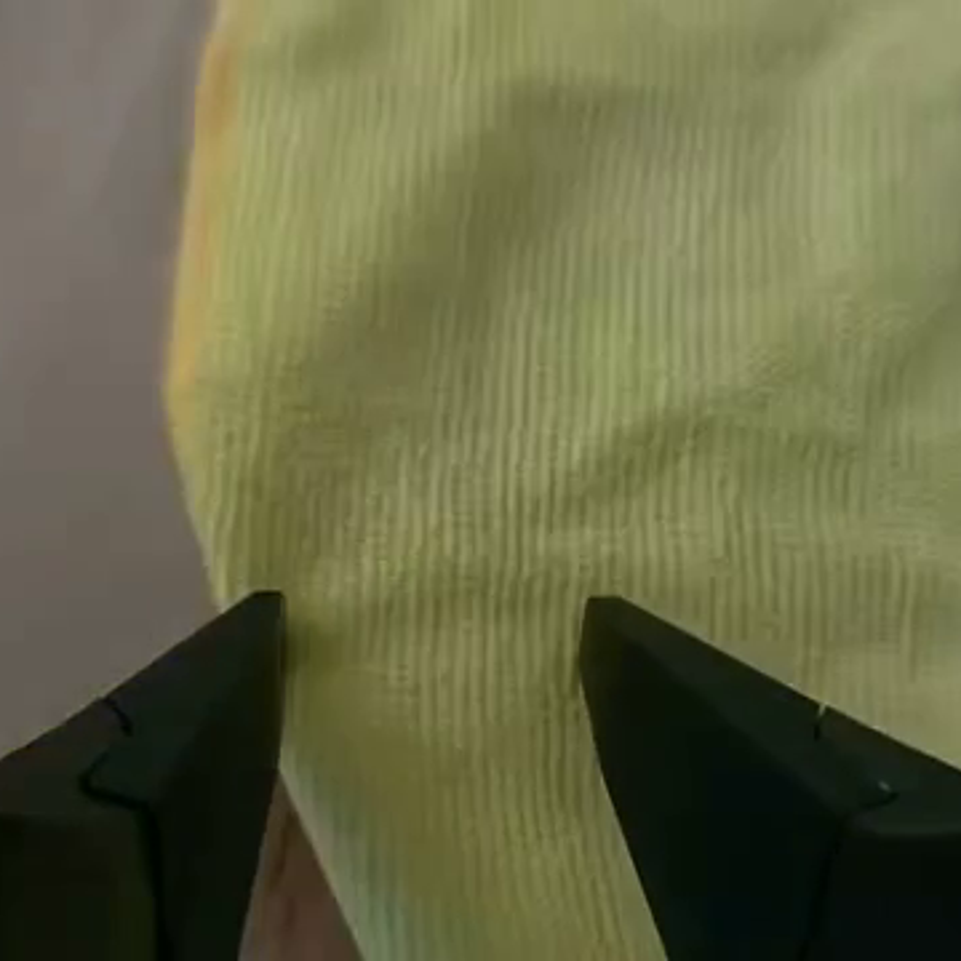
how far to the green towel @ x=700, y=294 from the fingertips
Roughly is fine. 6 centimeters
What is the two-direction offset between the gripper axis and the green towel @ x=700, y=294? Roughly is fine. right: 3 centimeters / up: 4 centimeters
